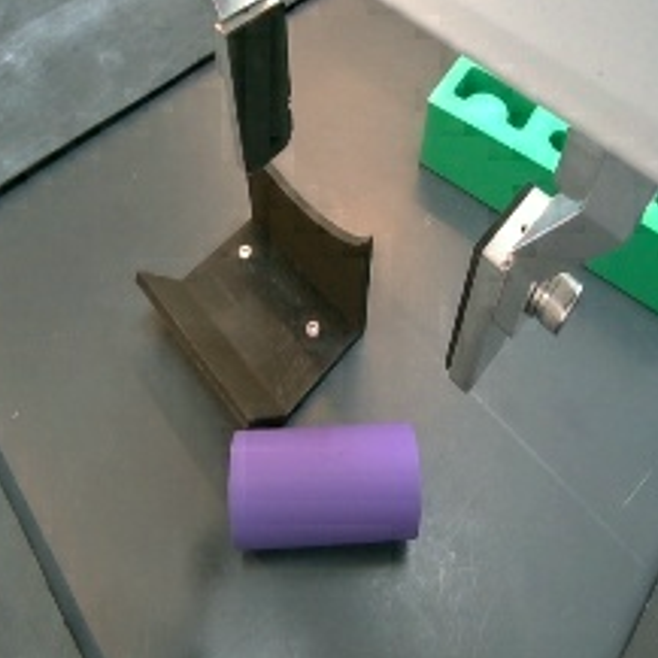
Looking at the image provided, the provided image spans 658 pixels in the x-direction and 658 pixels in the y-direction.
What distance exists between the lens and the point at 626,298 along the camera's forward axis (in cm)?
35.6

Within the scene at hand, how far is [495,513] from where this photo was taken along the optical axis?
286mm

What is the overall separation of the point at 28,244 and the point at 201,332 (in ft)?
0.58

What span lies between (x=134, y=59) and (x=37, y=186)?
0.13 metres

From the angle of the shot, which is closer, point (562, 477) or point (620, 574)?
point (620, 574)

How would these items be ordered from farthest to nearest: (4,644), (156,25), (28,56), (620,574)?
(156,25), (28,56), (620,574), (4,644)

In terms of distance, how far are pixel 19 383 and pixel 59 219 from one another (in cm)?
11.7

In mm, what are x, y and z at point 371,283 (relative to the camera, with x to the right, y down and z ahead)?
(33, -26, 363)

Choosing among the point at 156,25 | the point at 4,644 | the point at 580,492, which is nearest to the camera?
the point at 4,644

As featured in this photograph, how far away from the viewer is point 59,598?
0.874 feet

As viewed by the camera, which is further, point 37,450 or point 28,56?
point 28,56

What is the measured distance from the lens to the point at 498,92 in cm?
40.1

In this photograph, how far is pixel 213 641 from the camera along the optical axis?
25.7 centimetres

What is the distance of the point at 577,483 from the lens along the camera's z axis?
0.963ft

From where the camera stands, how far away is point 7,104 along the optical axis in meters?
0.40

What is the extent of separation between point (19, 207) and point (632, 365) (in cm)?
49.0

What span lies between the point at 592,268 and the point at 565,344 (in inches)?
2.43

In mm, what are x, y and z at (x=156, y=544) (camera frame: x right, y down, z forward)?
(-102, 95, 279)

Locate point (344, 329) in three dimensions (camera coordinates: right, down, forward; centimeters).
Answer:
(1.1, 0.0, 33.6)

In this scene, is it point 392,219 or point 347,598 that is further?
point 392,219

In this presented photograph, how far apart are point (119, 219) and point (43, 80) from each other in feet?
0.40

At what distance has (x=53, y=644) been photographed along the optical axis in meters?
0.24

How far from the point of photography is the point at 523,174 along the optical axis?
14.24 inches
